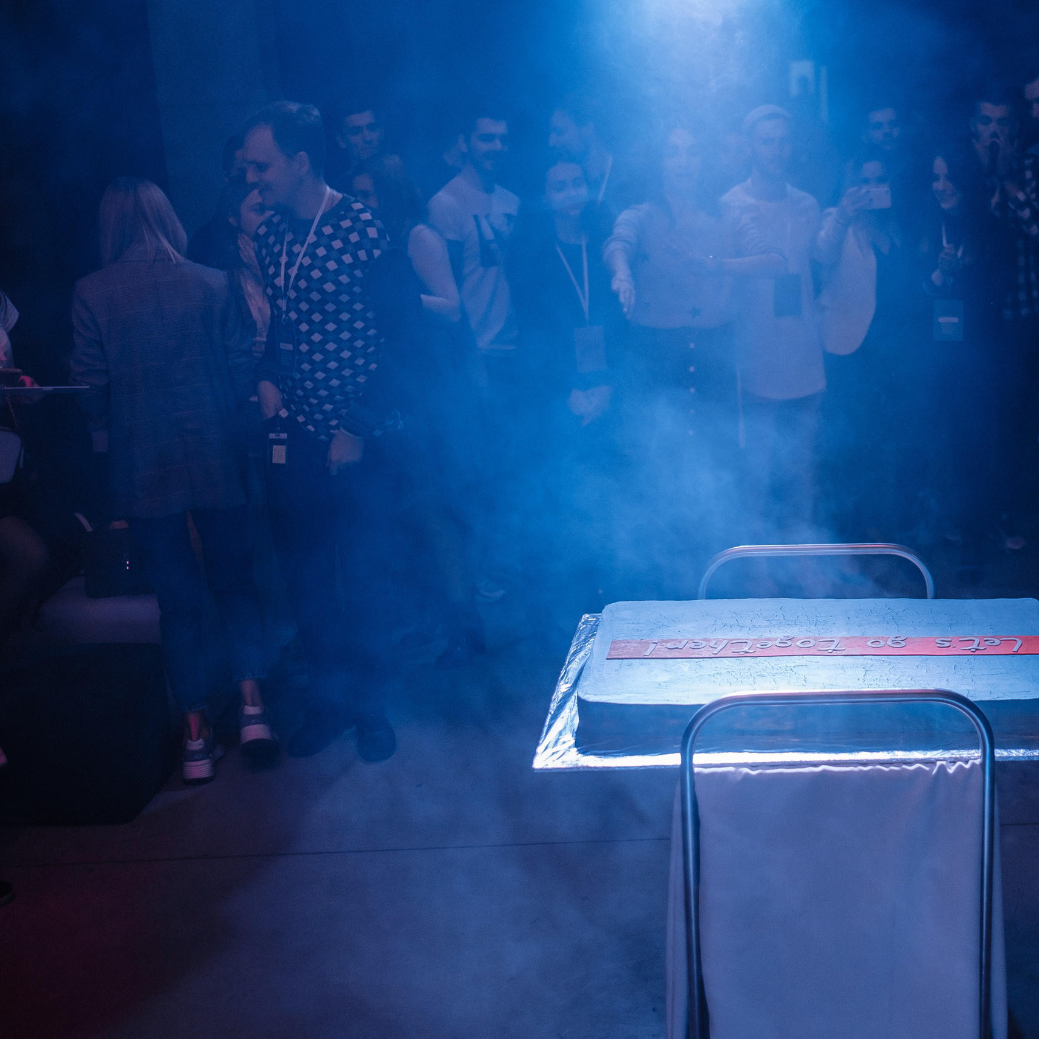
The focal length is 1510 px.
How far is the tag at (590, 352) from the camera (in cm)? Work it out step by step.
Opposite edges: (587, 325), (592, 372)
True span ≈ 16.4 cm
Span in pixels = √((592 − 587)² + (372 − 325)²) = 47 px
Distance = focal length × true span ÷ span in pixels = 1510 × 16.4 ÷ 47 = 526.9 cm
